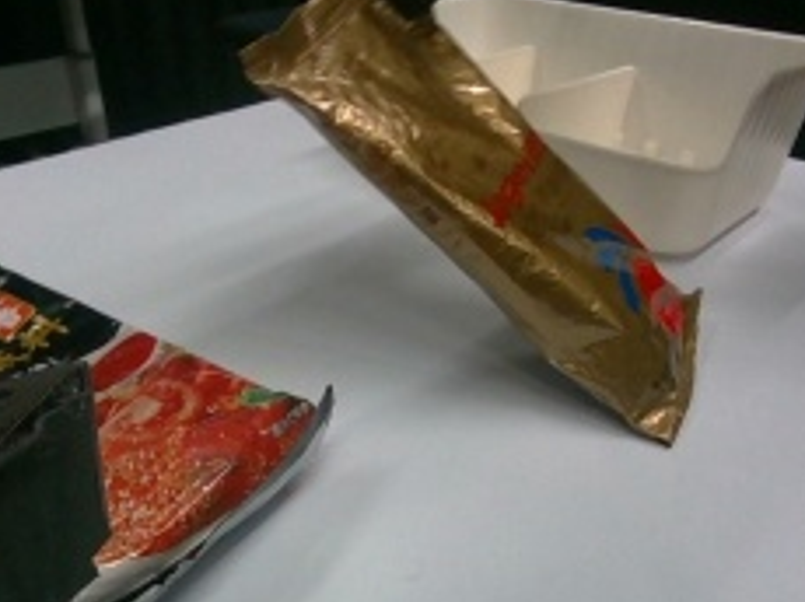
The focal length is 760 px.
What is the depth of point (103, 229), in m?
0.41
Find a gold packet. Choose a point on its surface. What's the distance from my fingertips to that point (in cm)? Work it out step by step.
Where the fingertips would meet: at (460, 422), depth ~ 11.4 cm
Gold packet: at (365, 64), depth ~ 26.0 cm
Ahead = object depth - fingertip depth = 26.0 - 11.4 = 14.6 cm
Right of the fingertips ~ -2.0 cm
Down from the fingertips ~ -11.3 cm
Total distance = sqrt(ahead**2 + right**2 + down**2) = sqrt(14.6**2 + (-2.0)**2 + (-11.3)**2) = 18.6 cm
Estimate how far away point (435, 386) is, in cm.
29.6
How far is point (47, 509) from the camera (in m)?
0.07
